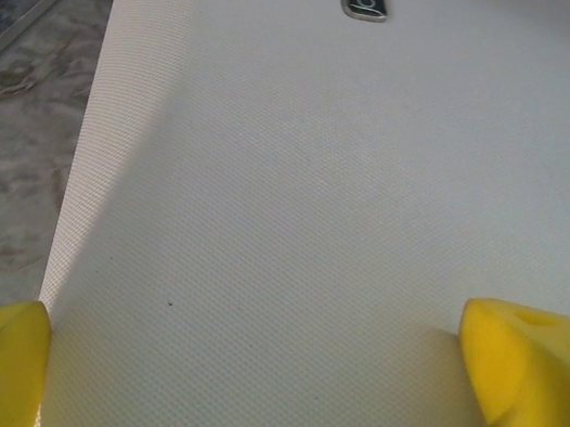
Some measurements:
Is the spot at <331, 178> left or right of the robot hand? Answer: right
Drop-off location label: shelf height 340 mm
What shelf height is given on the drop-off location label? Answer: The label gives a shelf height of 340 mm.
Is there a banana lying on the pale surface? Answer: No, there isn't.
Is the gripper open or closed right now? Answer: The gripper is open, with its two fingers spread apart.
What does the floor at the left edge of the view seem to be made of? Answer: It looks like marble or a marble-patterned tile.
